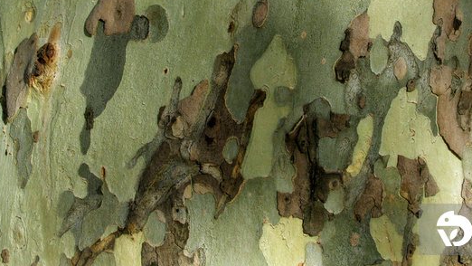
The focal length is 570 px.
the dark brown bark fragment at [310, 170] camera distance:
47.1 centimeters
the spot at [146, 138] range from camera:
44.6 centimeters
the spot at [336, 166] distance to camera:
47.2 centimeters
